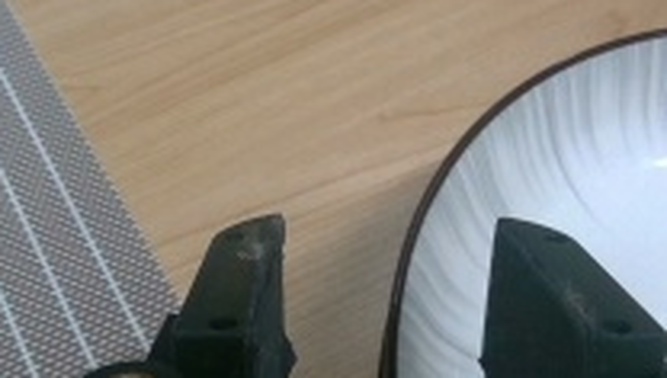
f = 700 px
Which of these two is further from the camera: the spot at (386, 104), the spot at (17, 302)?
the spot at (386, 104)
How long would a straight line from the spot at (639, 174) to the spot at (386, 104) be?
roughly 0.077m
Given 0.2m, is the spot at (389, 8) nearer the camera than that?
no
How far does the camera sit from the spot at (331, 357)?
roughly 0.165m
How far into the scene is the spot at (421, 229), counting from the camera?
roughly 0.129m
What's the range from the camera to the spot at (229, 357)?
roughly 0.075m
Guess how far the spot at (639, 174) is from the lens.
roughly 0.171m
